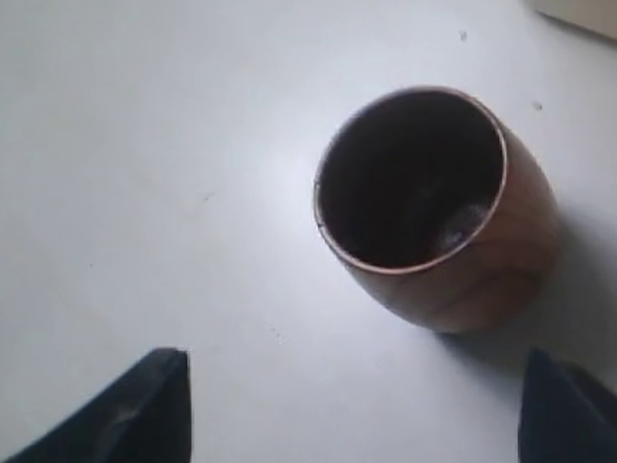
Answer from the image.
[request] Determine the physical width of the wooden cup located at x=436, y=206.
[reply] Maybe 8.5 cm.
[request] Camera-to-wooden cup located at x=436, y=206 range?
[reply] Roughly 28.2 cm.
